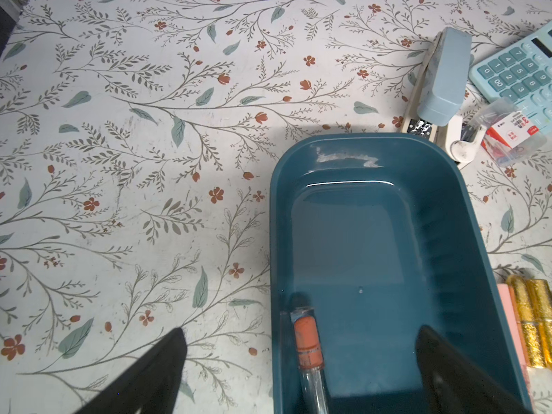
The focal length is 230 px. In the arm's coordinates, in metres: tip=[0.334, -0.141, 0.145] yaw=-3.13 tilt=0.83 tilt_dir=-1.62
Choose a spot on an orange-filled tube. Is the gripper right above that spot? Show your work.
Orange-filled tube: at (308, 344)
Spot straight below the gripper: (290, 319)
Error right in the picture ≈ 0.015 m
Error up in the picture ≈ -0.018 m
Picture right, in the arm's axes = (cos(yaw), sin(yaw)) = (cos(-3.13), sin(-3.13)) = (-1.000, -0.012)
Picture up, in the arm's axes = (-sin(yaw), cos(yaw)) = (0.012, -1.000)
Move = error right × picture right + error up × picture up = 0.015 × (-1.000, -0.012) + (-0.018) × (0.012, -1.000) = (-0.015, 0.018) m
Target = tip + move = (0.334, -0.141) + (-0.015, 0.018) = (0.319, -0.123) m
Length of the move = √((-0.015)² + 0.018²) = 0.023 m
Lined up (within 0.02 m)? 0.023 ≥ 0.02, so no
